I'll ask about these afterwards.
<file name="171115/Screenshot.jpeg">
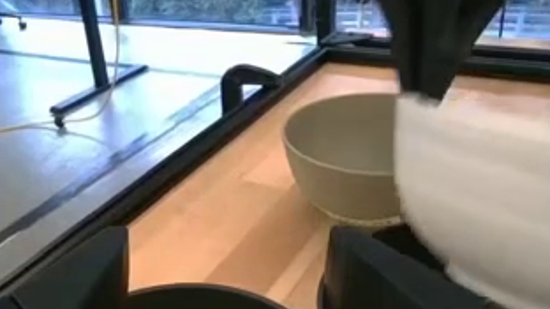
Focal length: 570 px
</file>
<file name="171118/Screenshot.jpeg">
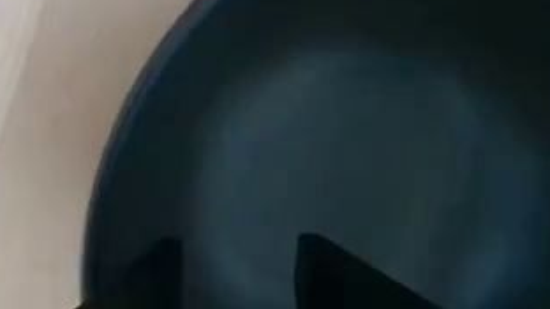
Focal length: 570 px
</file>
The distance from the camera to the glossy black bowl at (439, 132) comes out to 0.16 meters.
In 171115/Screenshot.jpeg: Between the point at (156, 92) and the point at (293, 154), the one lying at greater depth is the point at (156, 92).
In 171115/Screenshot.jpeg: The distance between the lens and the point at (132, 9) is 4.09 meters.
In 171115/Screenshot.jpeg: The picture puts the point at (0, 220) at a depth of 1.98 meters.
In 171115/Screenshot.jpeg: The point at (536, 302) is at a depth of 0.26 meters.
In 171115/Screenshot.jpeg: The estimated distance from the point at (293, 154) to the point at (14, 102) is 2.94 meters.
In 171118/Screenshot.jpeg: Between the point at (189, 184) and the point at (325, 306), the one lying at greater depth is the point at (189, 184).
